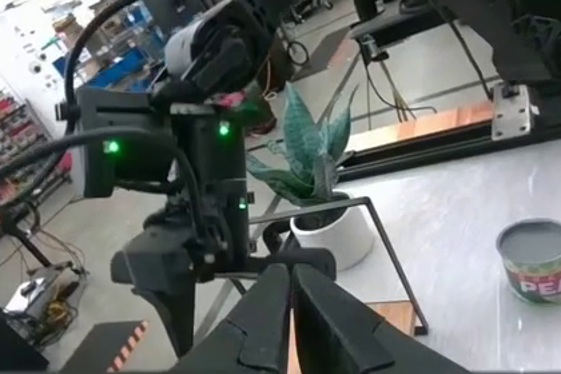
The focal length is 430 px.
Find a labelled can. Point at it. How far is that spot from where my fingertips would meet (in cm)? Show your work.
Where the fingertips would meet: at (290, 282), depth ≈ 11.0 cm
Labelled can: at (536, 247), depth ≈ 40.3 cm
Forward = object depth − fingertip depth = 40.3 − 11.0 = 29.3 cm
Right of the fingertips ≈ 25.8 cm
Down from the fingertips ≈ 1.9 cm
Distance = √(forward² + right² + down²) = √(29.3² + 25.8² + 1.9²) = 39.1 cm
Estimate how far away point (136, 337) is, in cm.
232.8
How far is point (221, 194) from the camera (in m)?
0.322
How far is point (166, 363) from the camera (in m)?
2.051
